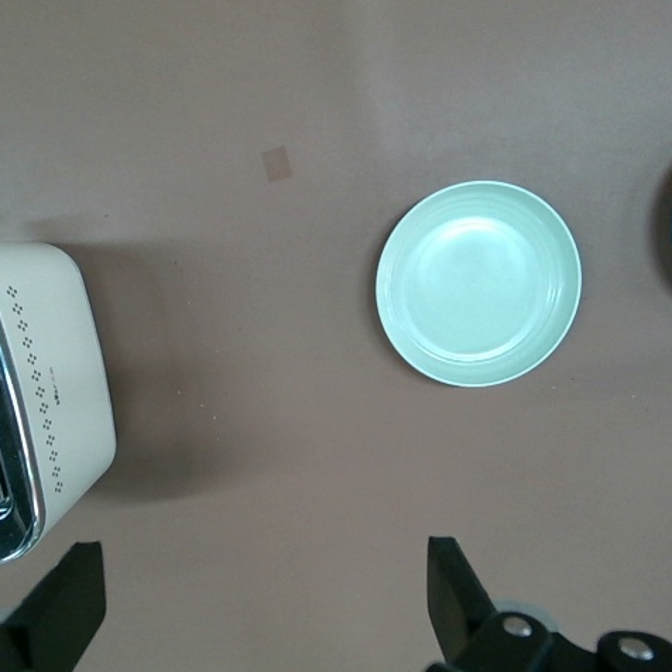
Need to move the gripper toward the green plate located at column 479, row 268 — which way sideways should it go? Right.
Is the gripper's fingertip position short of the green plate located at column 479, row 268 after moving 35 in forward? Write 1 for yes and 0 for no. 0
